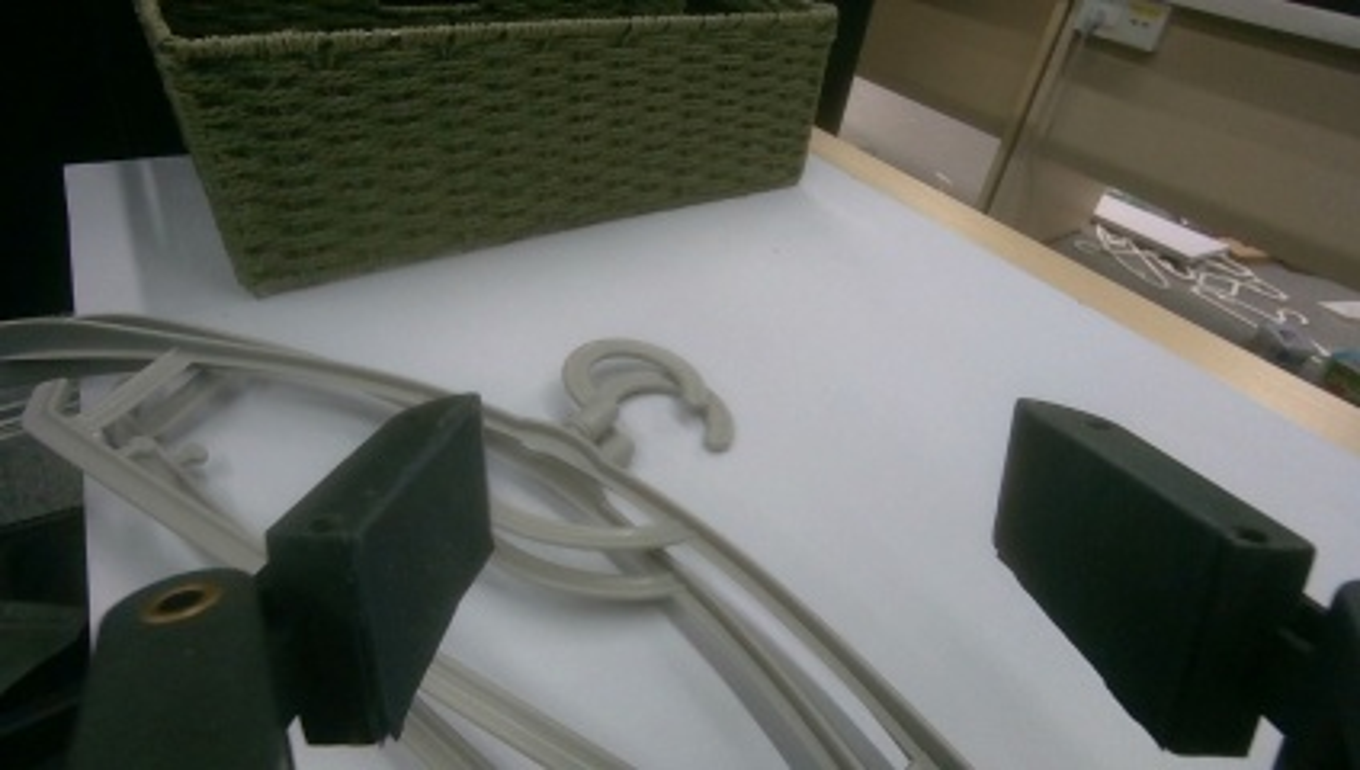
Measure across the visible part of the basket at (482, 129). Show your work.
True size ~ 37.5 cm
Edge pixels: (187, 147), (806, 147)
Size in the image = 806 - 187 = 619 px
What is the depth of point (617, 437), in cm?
29.1
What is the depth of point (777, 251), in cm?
44.3
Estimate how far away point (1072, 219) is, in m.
2.119
